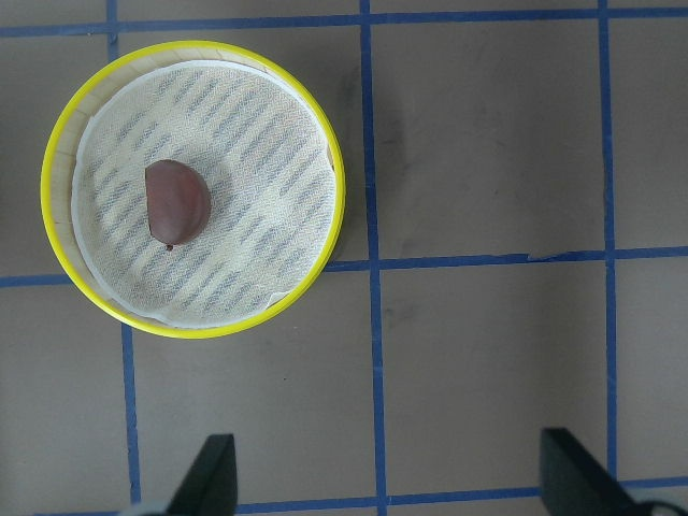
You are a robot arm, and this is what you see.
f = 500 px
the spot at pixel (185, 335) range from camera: 0.364 meters.
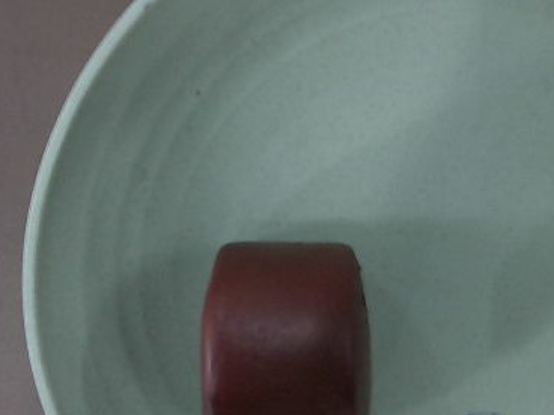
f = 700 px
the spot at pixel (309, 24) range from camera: 0.162 meters.
